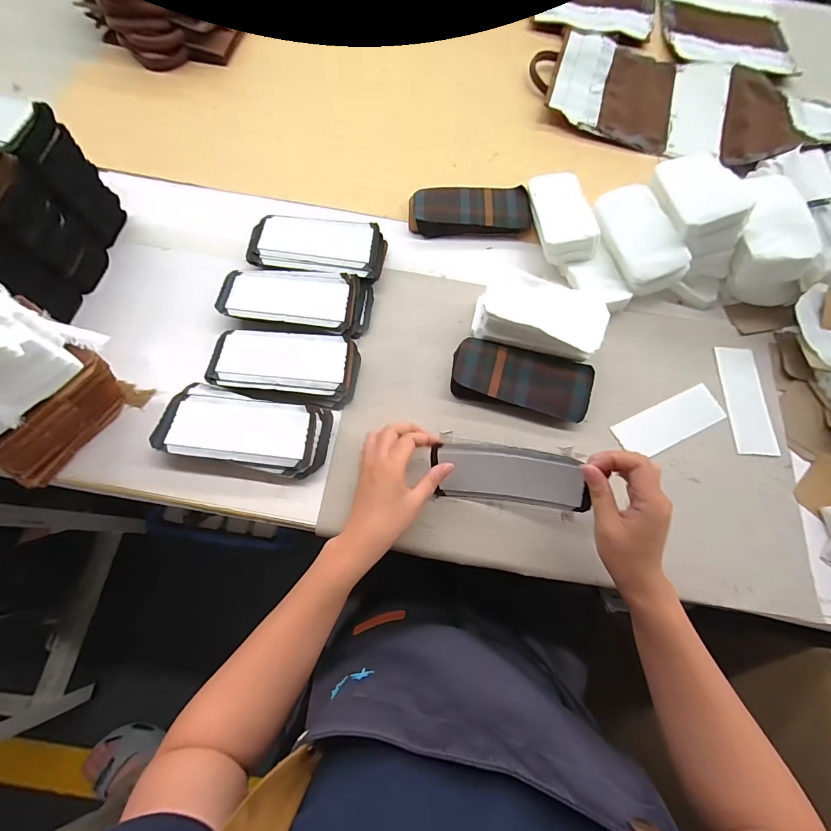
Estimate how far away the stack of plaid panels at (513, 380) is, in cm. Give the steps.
Edge pixels: (451, 366), (590, 397)
Actual span ≈ 17.8 cm
Apparent span = √((590 - 451)² + (397 - 366)²) = 142 px
Focal length ≈ 370 px
Distance = focal length · actual span / apparent span = 370 · 17.8 / 142 = 46.4 cm
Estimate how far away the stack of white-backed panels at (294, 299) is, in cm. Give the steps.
Edge pixels: (222, 285), (371, 309)
Actual span ≈ 20.0 cm
Apparent span = √((371 - 222)² + (309 - 285)²) = 151 px
Distance = focal length · actual span / apparent span = 370 · 20.0 / 151 = 49.0 cm
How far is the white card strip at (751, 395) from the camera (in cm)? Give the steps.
Edge pixels: (729, 347), (760, 456)
Actual span ≈ 14.7 cm
Apparent span = √((760 - 729)² + (456 - 347)²) = 113 px
Distance = focal length · actual span / apparent span = 370 · 14.7 / 113 = 48.1 cm
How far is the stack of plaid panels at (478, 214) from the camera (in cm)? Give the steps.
Edge pixels: (408, 213), (531, 210)
Actual span ≈ 18.3 cm
Apparent span = √((531 - 408)² + (213 - 210)²) = 123 px
Distance = focal length · actual span / apparent span = 370 · 18.3 / 123 = 55.0 cm
